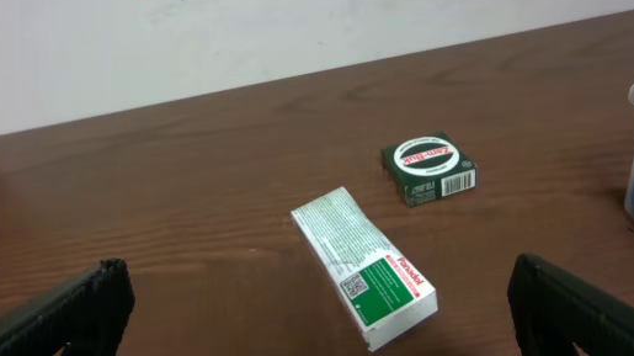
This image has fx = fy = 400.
The green Zam-Buk box seen at (432, 169) left of the jaws? Answer yes or no.
no
With a forward move of 4 inches, do the fingertips end up short of where they'd be level with the green Zam-Buk box seen at (432, 169)? Answer yes or no.
yes
